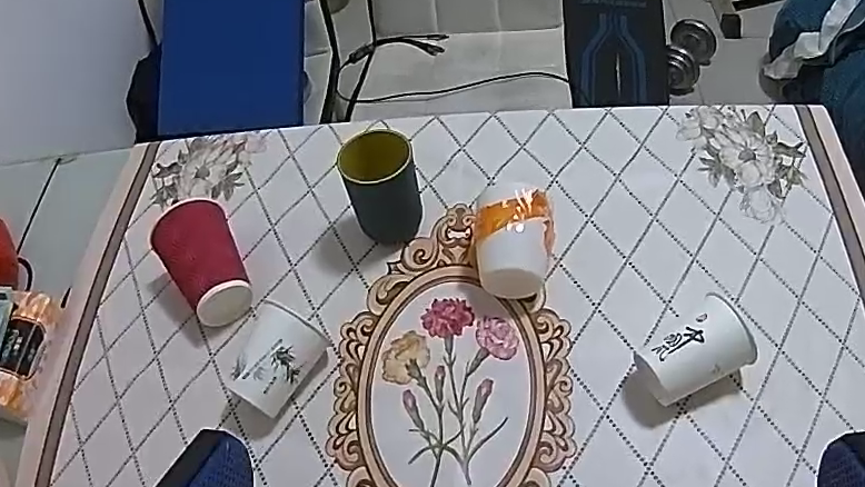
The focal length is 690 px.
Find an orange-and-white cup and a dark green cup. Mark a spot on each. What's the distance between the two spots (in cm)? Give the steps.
Orange-and-white cup: pixel (514, 236), depth ≈ 62.4 cm
Dark green cup: pixel (378, 185), depth ≈ 61.7 cm
Offset in the image plane ≈ 13.3 cm
Depth offset = 62.4 - 61.7 = 0.7 cm
Straight-line distance = √(offset in the image plane² + depth offset²) = √(13.3² + 0.7²) = 13.3 cm
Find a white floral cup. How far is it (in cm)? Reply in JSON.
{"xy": [279, 357], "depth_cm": 56.2}
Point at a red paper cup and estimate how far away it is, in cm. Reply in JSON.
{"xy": [200, 260], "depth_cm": 61.2}
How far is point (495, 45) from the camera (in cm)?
140.2
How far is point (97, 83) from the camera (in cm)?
113.0
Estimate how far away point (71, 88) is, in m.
1.046
